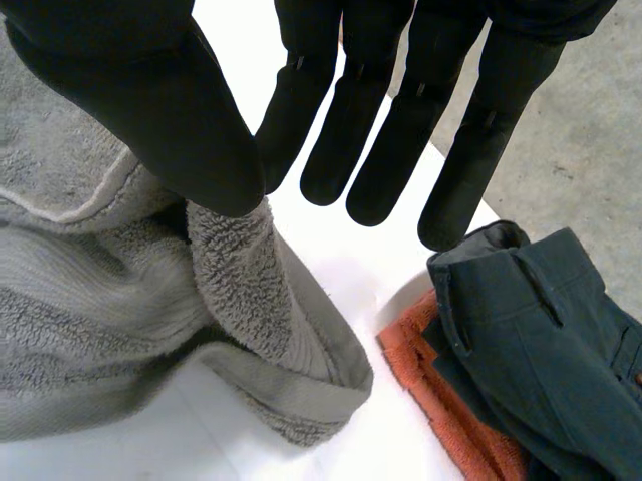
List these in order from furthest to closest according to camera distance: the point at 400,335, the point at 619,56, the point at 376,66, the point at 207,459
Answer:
the point at 619,56
the point at 400,335
the point at 207,459
the point at 376,66

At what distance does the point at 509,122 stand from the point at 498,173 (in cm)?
54.0

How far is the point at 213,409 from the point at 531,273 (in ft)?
0.660

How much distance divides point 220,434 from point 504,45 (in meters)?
0.216

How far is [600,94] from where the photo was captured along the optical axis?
1.636ft

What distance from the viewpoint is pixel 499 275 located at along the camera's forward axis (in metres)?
0.228

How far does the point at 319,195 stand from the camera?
136mm

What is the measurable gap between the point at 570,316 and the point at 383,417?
0.142 meters

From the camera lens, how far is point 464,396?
0.251 metres

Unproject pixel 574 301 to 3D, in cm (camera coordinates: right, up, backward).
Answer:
(18.1, -4.5, -27.6)

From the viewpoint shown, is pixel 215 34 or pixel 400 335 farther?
pixel 215 34

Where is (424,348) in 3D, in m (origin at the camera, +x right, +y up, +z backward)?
(0.080, -0.083, -0.293)

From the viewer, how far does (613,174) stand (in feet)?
1.708

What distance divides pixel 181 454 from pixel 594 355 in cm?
24.6

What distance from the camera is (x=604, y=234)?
1.811ft

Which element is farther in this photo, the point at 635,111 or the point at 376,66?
the point at 635,111

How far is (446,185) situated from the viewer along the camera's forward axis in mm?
118

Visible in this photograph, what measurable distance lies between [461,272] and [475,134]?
0.427 ft

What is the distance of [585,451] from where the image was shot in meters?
0.213

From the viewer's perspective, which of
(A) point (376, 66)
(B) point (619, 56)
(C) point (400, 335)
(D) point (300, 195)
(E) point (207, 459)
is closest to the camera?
(A) point (376, 66)

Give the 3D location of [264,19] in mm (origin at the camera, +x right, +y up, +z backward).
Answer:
(-69, 282, -508)

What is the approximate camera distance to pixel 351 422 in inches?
10.15

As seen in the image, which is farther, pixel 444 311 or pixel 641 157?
pixel 641 157
